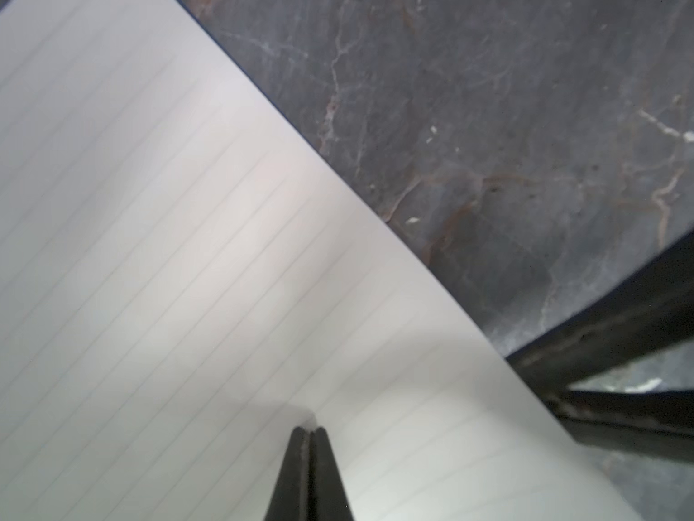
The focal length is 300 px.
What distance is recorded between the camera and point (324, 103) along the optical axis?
0.095 metres

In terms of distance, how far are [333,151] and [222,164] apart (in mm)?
34

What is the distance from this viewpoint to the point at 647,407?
77 mm

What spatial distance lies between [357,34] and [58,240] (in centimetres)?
10.8

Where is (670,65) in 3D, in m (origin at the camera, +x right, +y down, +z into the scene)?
(0.109, -0.062, 0.119)

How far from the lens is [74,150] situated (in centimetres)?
8.0

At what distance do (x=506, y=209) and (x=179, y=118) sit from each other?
108 millimetres

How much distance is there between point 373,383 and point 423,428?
0.83 inches

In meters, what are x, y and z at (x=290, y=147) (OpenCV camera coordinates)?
(-0.018, -0.032, 0.093)

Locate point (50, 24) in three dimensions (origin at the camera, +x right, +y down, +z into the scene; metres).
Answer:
(-0.085, -0.063, 0.078)

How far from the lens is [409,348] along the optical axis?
9.9cm

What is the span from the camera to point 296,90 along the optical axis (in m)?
0.093

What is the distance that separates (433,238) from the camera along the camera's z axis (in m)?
0.104

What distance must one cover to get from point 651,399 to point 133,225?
138 millimetres

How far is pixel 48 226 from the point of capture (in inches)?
3.09

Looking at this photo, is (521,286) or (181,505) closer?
(181,505)

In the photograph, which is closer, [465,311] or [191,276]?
[191,276]

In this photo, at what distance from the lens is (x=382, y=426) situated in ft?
0.321

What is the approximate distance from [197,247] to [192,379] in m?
0.038

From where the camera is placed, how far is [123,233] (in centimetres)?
8.3
